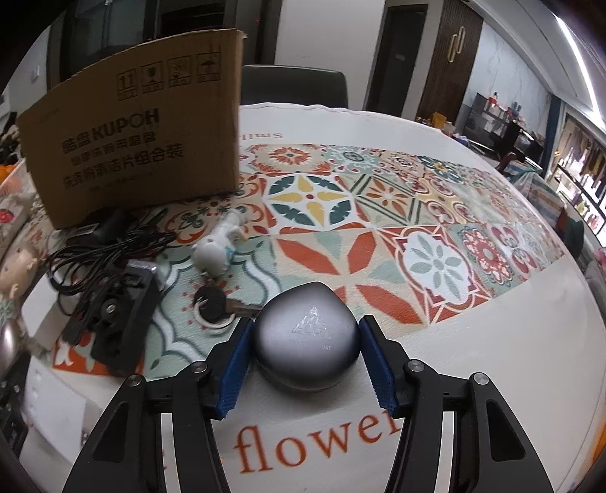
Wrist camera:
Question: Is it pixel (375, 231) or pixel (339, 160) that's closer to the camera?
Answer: Pixel (375, 231)

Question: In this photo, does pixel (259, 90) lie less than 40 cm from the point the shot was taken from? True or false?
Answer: False

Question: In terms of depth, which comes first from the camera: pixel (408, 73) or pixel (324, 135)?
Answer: Pixel (324, 135)

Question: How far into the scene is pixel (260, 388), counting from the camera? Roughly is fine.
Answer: Roughly 11 cm

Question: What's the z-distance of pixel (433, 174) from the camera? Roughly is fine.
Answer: Roughly 31 cm

